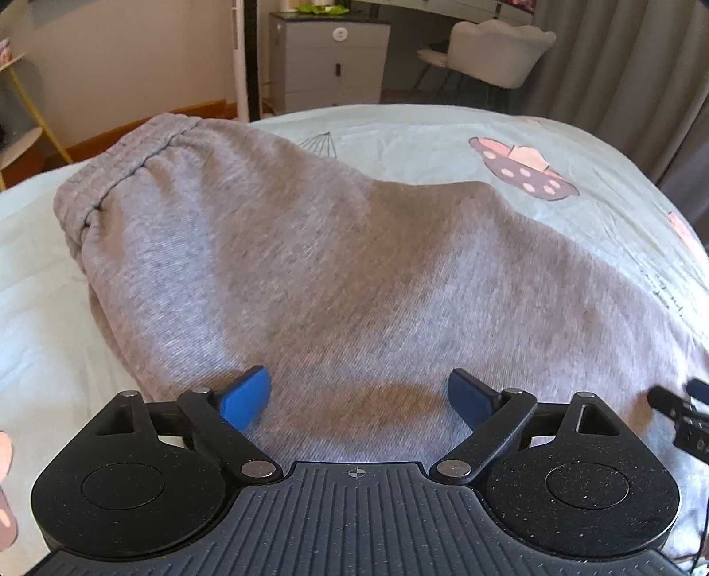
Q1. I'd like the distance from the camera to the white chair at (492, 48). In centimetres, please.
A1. 87.4

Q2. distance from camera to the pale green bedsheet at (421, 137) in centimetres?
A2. 34.5

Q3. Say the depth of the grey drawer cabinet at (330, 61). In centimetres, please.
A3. 98.0

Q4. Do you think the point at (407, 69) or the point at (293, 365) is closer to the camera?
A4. point at (293, 365)

